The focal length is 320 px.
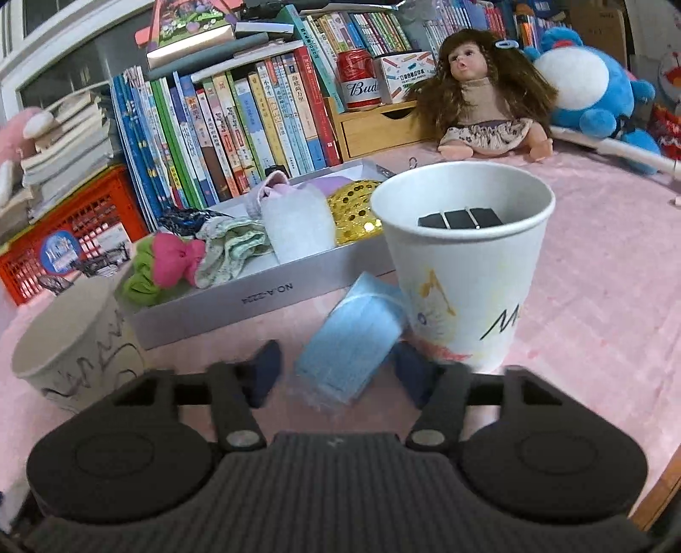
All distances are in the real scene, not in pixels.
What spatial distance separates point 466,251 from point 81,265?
52.8 cm

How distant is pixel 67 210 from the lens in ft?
1.25

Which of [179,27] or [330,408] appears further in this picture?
[179,27]

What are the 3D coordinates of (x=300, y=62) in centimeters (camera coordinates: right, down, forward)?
(-6.1, -35.0, 44.5)

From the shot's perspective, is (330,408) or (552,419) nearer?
(552,419)

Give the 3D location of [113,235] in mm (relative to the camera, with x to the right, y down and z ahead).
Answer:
(-374, -62, 435)

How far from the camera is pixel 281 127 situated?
1.696 feet

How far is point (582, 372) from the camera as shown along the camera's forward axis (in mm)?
120

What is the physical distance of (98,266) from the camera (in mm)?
387

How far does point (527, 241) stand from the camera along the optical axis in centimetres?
9.2

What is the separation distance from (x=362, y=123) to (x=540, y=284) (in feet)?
1.45

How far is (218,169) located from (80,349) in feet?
1.55

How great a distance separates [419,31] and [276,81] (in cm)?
30.8

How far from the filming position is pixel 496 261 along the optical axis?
9.5cm

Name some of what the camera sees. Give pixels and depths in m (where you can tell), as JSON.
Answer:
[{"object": "white cloth", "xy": [297, 225], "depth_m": 0.254}, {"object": "wrapped blue face mask", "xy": [353, 335]}, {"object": "doll", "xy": [481, 93], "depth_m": 0.397}, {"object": "grey tray", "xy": [264, 293], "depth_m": 0.213}, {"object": "green-pink scrunchie", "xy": [170, 264], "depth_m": 0.233}, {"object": "blue plush", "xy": [591, 85]}]

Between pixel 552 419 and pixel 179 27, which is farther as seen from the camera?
pixel 179 27

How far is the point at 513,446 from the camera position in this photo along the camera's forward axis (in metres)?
0.05

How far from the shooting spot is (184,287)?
0.25m
